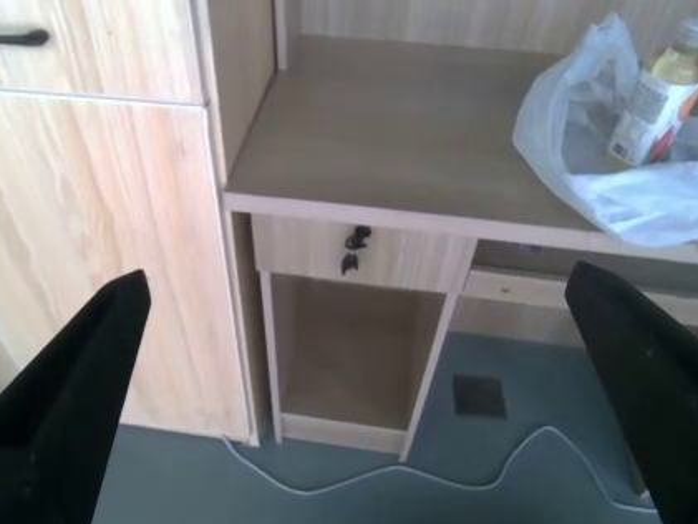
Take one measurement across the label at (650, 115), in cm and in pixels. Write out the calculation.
True span ≈ 6.7 cm
Endpoints: (627, 104), (677, 129)
Span in pixels = √((677 - 627)² + (129 - 104)²) = 56 px
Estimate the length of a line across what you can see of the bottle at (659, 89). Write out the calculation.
True span ≈ 7.1 cm
Endpoints: (639, 78), (692, 106)
Span in pixels = √((692 - 639)² + (106 - 78)²) = 60 px
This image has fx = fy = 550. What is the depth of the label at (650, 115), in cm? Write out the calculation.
Depth = focal length × true span / span in pixels = 550 × 6.7 / 56 = 65.8 cm
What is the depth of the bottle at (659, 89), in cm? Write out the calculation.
Depth = focal length × true span / span in pixels = 550 × 7.1 / 60 = 65.1 cm
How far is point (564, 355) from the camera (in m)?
1.30
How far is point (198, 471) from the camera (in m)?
1.12
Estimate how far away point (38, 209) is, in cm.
72.4
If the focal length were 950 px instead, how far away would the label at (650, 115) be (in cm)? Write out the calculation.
Depth = focal length × true span / span in pixels = 950 × 6.7 / 56 = 113.7 cm
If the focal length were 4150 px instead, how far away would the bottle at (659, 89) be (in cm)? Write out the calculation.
Depth = focal length × true span / span in pixels = 4150 × 7.1 / 60 = 491.1 cm
